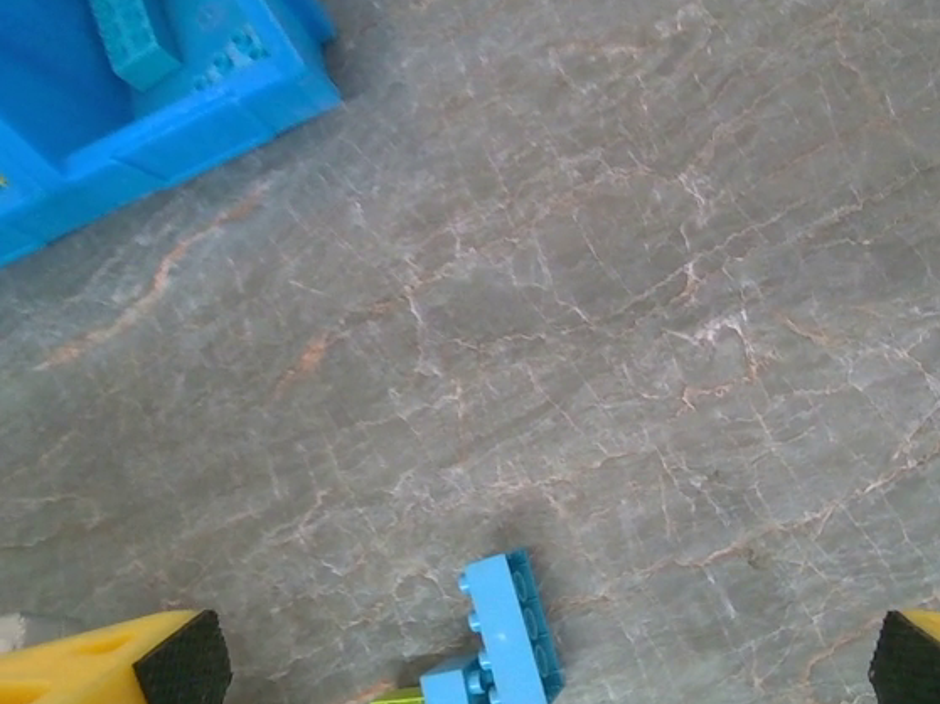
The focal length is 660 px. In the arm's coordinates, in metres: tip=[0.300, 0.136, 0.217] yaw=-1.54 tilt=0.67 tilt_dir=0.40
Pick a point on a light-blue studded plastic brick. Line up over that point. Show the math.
Light-blue studded plastic brick: at (518, 652)
Spot straight below the gripper: (673, 547)
Offset right in the picture: about -0.060 m
Offset up in the picture: about -0.041 m
Picture right, in the arm's axes = (cos(yaw), sin(yaw)) = (cos(-1.54), sin(-1.54)) = (0.031, -1.000)
Picture up, in the arm's axes = (-sin(yaw), cos(yaw)) = (1.000, 0.031)
Move = offset right * picture right + offset up * picture up = -0.060 * (0.031, -1.000) + (-0.041) * (1.000, 0.031) = (-0.043, 0.059) m
Goal = tip + move = (0.300, 0.136) + (-0.043, 0.059) = (0.257, 0.195) m
Distance to move = sqrt((-0.043)^2 + 0.059^2) = 0.073 m
Lined up before moving (within 0.02 m)? 0.073 >= 0.02, so no
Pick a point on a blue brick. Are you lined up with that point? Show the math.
Blue brick: at (132, 24)
Spot straight below the gripper: (673, 547)
Offset right in the picture: about -0.294 m
Offset up in the picture: about 0.290 m
Picture right, in the arm's axes = (cos(yaw), sin(yaw)) = (cos(-1.54), sin(-1.54)) = (0.031, -1.000)
Picture up, in the arm's axes = (-sin(yaw), cos(yaw)) = (1.000, 0.031)
Move = offset right * picture right + offset up * picture up = -0.294 * (0.031, -1.000) + 0.290 * (1.000, 0.031) = (0.281, 0.303) m
Goal = tip + move = (0.300, 0.136) + (0.281, 0.303) = (0.581, 0.439) m
Distance to move = sqrt(0.281^2 + 0.303^2) = 0.413 m
Lined up (within 0.02 m)? 0.413 >= 0.02, so no
